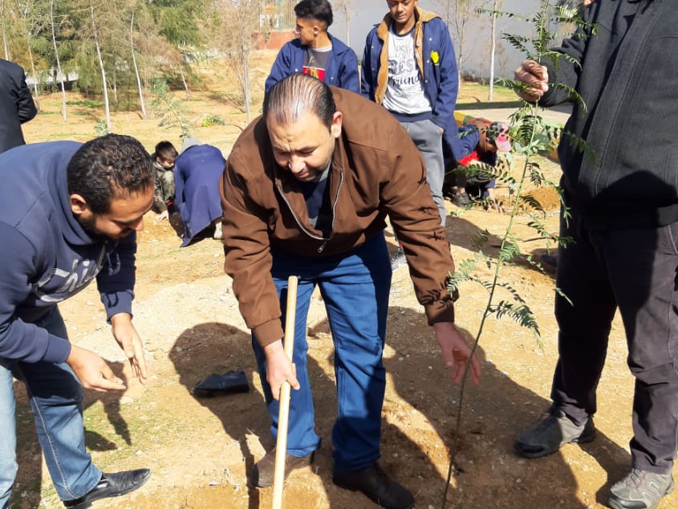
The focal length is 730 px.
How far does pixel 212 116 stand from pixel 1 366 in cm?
1166

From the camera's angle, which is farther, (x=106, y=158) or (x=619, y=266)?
(x=619, y=266)

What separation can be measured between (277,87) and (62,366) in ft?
4.41

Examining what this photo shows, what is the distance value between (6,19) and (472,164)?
51.0ft

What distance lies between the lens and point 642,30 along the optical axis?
8.57 ft

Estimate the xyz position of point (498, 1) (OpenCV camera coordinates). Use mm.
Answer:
(3788, -6050, 17892)

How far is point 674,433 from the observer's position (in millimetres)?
2928

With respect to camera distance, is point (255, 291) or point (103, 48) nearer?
point (255, 291)

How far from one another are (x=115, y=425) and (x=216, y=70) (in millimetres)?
20113

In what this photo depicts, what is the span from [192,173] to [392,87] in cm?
197

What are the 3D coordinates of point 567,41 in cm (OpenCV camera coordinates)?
(88, -83, 292)

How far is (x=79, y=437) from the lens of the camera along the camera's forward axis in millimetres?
2868

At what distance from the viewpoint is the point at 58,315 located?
2.84 metres

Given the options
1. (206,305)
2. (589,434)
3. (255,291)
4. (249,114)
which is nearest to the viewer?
(255,291)

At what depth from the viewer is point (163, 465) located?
3342mm

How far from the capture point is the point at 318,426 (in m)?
3.64

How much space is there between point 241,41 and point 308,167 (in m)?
13.2

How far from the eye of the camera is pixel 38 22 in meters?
16.3

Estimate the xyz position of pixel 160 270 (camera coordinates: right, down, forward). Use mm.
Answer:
(-1560, 136, 6219)

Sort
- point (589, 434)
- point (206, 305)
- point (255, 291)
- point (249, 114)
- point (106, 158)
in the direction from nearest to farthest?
1. point (106, 158)
2. point (255, 291)
3. point (589, 434)
4. point (206, 305)
5. point (249, 114)

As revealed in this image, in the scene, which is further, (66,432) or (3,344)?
(66,432)

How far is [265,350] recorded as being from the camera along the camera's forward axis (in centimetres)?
269

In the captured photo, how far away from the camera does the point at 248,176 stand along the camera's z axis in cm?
248
